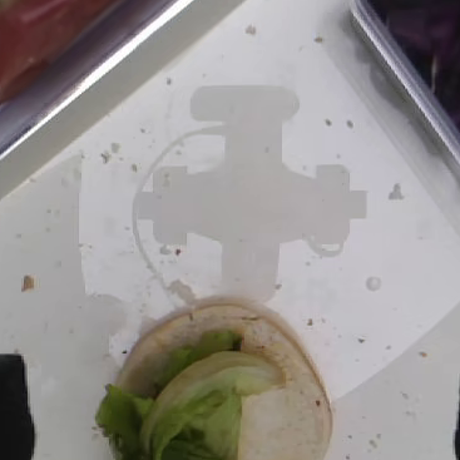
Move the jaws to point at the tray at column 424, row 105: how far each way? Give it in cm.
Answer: 5.6 cm to the right and 4.1 cm up.
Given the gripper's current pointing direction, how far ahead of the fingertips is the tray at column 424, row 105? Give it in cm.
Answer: 9.2 cm.
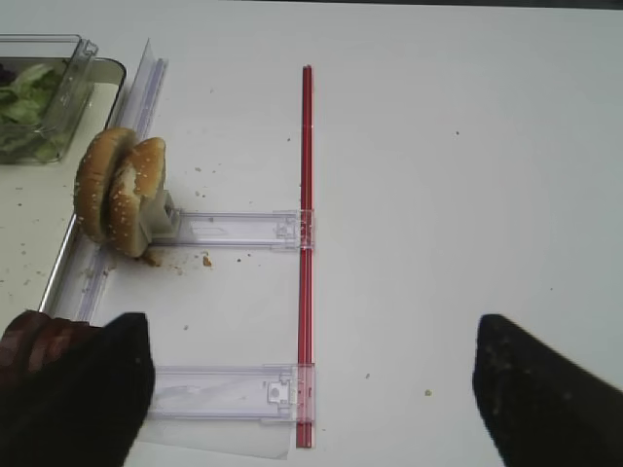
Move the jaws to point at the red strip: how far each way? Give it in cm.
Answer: 0.6 cm to the left and 17.1 cm down.
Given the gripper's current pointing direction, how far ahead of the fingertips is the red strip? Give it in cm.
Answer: 14.3 cm.
